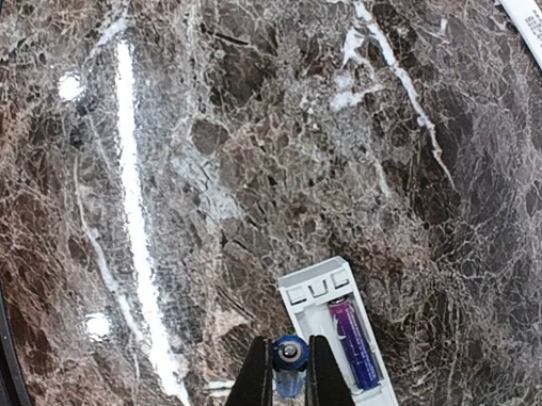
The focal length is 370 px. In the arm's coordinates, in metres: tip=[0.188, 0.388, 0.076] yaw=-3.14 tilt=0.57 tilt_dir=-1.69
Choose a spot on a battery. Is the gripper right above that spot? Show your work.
Battery: at (349, 330)
Going straight down, the gripper lands at: (290, 351)
Gap right in the image ≈ 0.027 m
Gap up in the image ≈ -0.009 m (measured in the arm's xy plane; from this camera angle, the point appears above the landing spot)
Image right, in the arm's axes = (cos(yaw), sin(yaw)) = (cos(-3.14), sin(-3.14)) = (-1.000, -0.002)
Image up, in the arm's axes = (-sin(yaw), cos(yaw)) = (0.002, -1.000)
Move = gap right × image right + gap up × image up = 0.027 × (-1.000, -0.002) + (-0.009) × (0.002, -1.000) = (-0.027, 0.009) m
Goal = tip + move = (0.188, 0.388) + (-0.027, 0.009) = (0.161, 0.397) m
Distance to move = √((-0.027)² + 0.009²) = 0.028 m
Lined up (within 0.02 m)? 0.028 ≥ 0.02, so no
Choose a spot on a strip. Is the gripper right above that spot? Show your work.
Strip: at (520, 5)
Going straight down, the gripper lands at: (290, 351)
Gap right in the image ≈ 0.145 m
Gap up in the image ≈ 0.159 m
Image right, in the arm's axes = (cos(yaw), sin(yaw)) = (cos(-3.14), sin(-3.14)) = (-1.000, -0.002)
Image up, in the arm's axes = (-sin(yaw), cos(yaw)) = (0.002, -1.000)
Move = gap right × image right + gap up × image up = 0.145 × (-1.000, -0.002) + 0.159 × (0.002, -1.000) = (-0.145, -0.159) m
Goal = tip + move = (0.188, 0.388) + (-0.145, -0.159) = (0.043, 0.229) m
Distance to move = √((-0.145)² + (-0.159)²) = 0.215 m
Lined up (within 0.02 m)? 0.215 ≥ 0.02, so no
